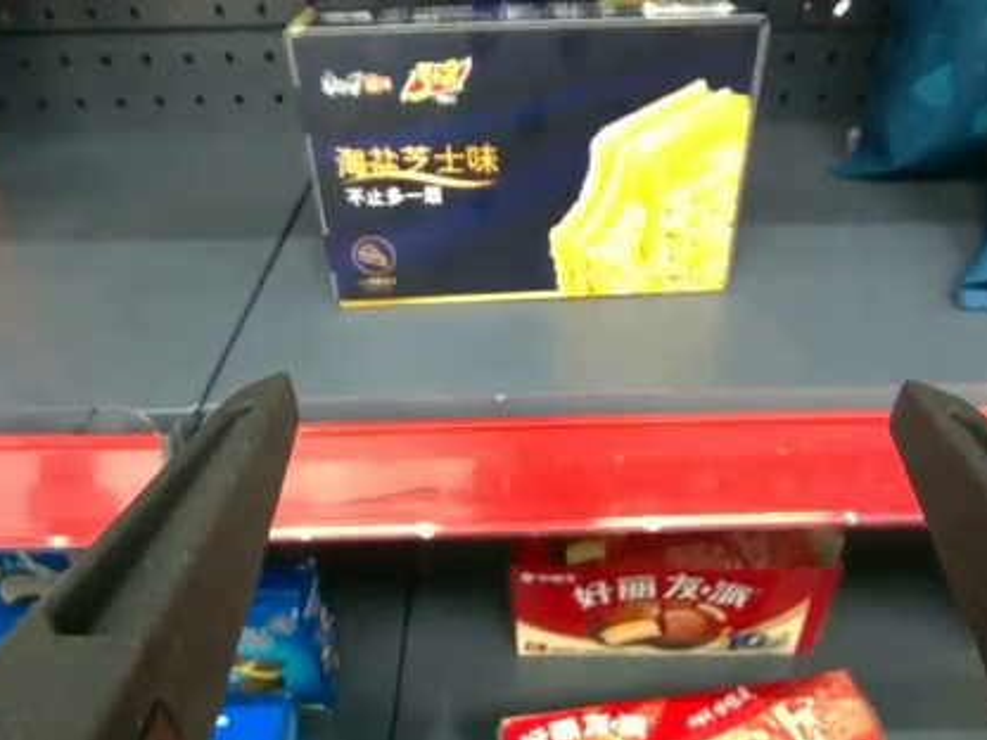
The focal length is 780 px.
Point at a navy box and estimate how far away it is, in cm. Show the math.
Position in the image: (530, 155)
Opposite edges: (308, 160), (752, 143)
Apparent span = sqrt((752 - 308)**2 + (160 - 143)**2) = 444 px
True span ~ 18.8 cm
Depth = focal length * true span / apparent span = 780 * 18.8 / 444 = 33.0 cm
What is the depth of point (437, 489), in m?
0.302
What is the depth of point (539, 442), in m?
0.295
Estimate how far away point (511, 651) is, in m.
0.725
